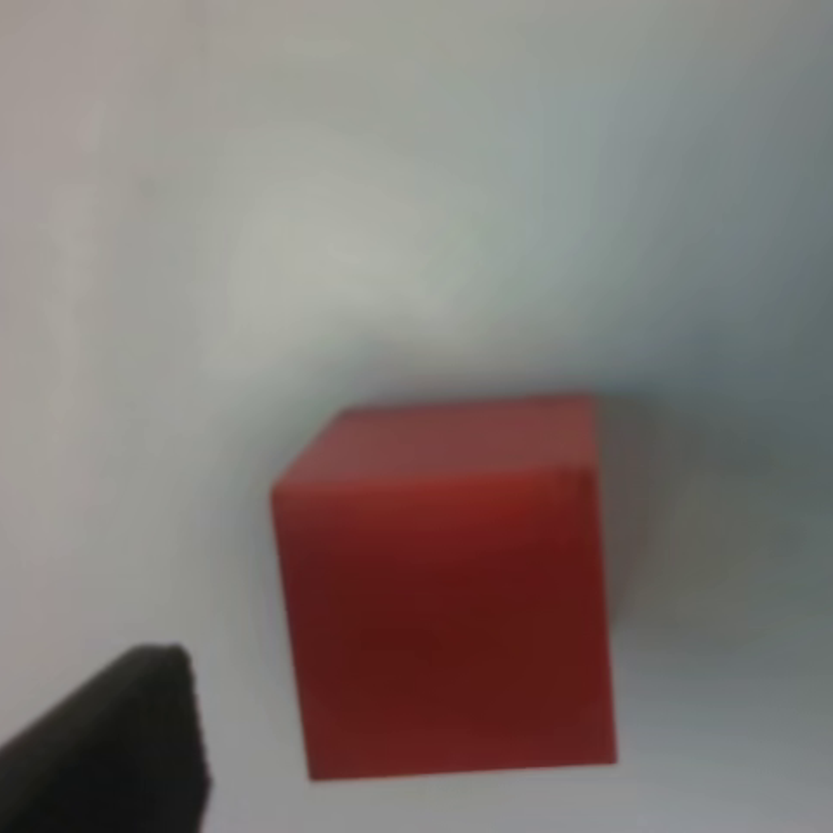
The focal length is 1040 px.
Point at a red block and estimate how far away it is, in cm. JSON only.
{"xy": [439, 524], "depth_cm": 12.8}
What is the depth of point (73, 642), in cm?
17.8
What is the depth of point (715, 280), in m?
0.159
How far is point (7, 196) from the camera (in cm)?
16.3
